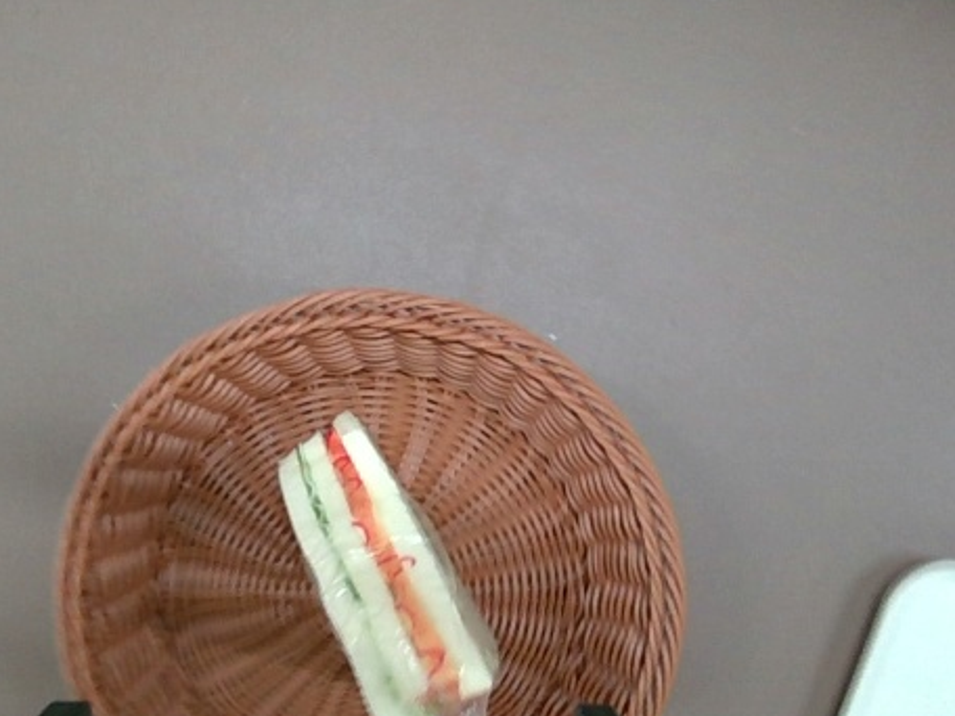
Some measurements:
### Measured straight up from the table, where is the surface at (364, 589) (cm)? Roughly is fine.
10

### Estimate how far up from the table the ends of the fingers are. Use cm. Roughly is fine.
26

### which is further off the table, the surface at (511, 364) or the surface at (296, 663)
surface at (511, 364)

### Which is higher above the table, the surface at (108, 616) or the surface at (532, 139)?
surface at (108, 616)

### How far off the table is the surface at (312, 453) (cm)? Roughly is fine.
4

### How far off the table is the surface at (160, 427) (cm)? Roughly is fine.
4

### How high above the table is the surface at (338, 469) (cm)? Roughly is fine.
5

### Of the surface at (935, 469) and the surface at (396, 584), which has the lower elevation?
surface at (935, 469)

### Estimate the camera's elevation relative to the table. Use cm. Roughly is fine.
42

